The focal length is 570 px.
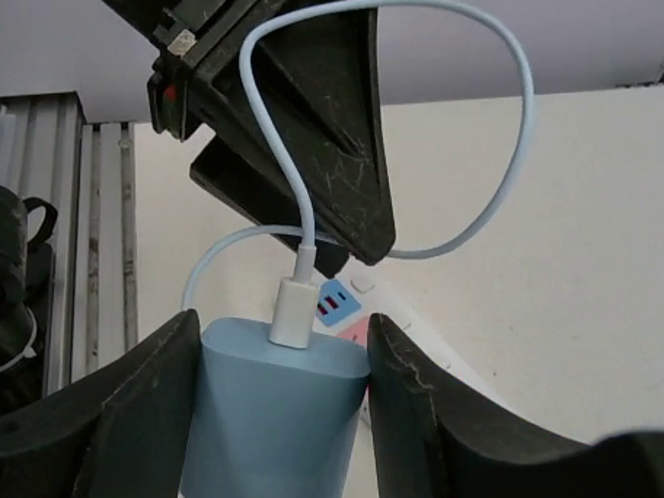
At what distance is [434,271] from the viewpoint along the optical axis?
1.648 ft

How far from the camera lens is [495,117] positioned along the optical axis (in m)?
0.662

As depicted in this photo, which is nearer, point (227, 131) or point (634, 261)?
point (227, 131)

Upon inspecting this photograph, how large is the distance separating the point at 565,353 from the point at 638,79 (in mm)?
515

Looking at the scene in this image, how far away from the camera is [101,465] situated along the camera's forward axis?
74 millimetres

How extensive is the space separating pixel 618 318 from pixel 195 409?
447 millimetres

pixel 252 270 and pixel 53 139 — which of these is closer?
pixel 252 270

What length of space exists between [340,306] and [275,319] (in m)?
0.293

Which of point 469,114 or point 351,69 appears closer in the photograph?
point 351,69

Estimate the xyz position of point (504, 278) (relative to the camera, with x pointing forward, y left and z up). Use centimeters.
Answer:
(50.4, -15.0, -2.6)

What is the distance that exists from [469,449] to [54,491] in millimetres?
47

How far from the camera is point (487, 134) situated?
2.092ft

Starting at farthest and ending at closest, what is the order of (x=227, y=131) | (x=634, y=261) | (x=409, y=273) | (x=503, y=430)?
(x=634, y=261) > (x=409, y=273) > (x=227, y=131) > (x=503, y=430)

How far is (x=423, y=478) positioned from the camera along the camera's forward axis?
0.078m

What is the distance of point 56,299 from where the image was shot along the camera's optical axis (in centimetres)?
45.0

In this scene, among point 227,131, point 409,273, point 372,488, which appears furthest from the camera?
point 409,273

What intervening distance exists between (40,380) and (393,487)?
1.229ft

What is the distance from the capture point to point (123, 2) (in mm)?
204

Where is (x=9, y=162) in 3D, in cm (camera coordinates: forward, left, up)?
(53.7, 31.2, 8.4)

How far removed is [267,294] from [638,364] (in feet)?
0.992

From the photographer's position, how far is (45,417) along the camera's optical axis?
0.079m

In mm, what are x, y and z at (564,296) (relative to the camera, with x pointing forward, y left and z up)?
(497, -200, -41)

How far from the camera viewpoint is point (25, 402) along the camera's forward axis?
1.262 ft
